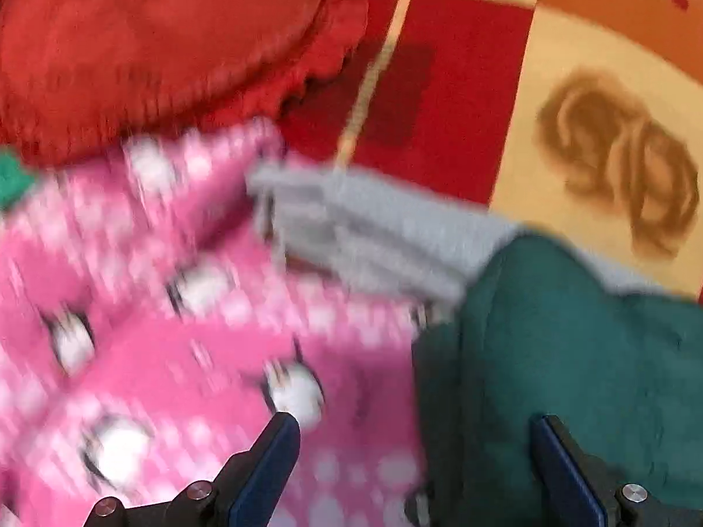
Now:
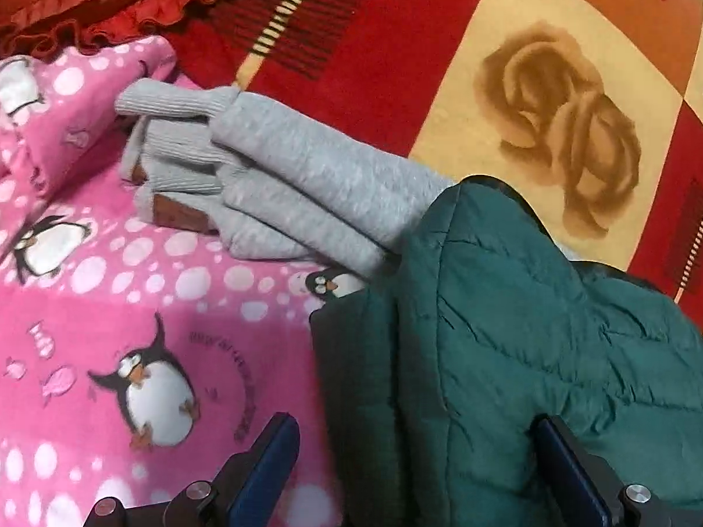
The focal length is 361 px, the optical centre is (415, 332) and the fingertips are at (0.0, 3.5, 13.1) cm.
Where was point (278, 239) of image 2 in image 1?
[387, 280]
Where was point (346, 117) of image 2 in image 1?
[431, 182]
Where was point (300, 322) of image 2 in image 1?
[404, 343]
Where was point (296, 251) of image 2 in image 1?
[402, 288]
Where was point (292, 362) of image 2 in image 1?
[399, 373]
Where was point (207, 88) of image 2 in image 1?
[314, 166]
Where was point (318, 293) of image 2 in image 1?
[418, 321]
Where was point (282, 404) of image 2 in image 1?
[390, 402]
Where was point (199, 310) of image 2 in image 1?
[327, 336]
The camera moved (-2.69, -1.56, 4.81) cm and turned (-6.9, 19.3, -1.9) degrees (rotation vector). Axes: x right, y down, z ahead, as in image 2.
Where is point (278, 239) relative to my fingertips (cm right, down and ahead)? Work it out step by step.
Match in image 1: (387, 280)
Lens distortion: too large to triangulate
Depth ≈ 16.9 cm
Right of the camera ≈ -6.9 cm
Down from the camera ≈ -4.7 cm
Offset = (right, down, depth) − fingertips = (-6.9, -4.7, 16.9) − (0.0, 3.5, 13.1) = (-6.9, -8.2, 3.8) cm
Between the fingers? no
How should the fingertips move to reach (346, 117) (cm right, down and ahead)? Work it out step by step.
Match in image 1: (431, 182)
Lens distortion: too large to triangulate
Depth ≈ 21.6 cm
Right of the camera ≈ -4.8 cm
Down from the camera ≈ -15.0 cm
Offset = (right, down, depth) − fingertips = (-4.8, -15.0, 21.6) − (0.0, 3.5, 13.1) = (-4.8, -18.5, 8.5) cm
Between the fingers? no
